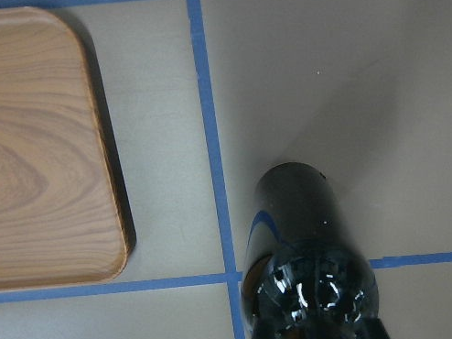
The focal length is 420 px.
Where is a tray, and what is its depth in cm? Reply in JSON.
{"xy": [45, 154], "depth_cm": 34.0}
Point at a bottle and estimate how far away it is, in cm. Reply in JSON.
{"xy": [295, 209], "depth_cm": 25.9}
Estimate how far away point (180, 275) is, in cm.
38.6
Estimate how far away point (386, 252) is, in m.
0.385
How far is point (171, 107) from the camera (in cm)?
33.3
